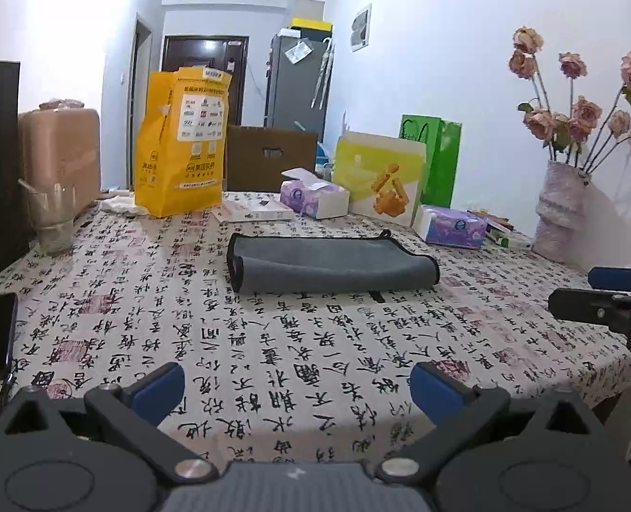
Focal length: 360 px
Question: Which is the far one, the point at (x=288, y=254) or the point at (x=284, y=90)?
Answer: the point at (x=284, y=90)

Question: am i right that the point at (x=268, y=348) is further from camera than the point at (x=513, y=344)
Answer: no

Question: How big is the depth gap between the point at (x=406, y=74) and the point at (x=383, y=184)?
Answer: about 91.6 cm

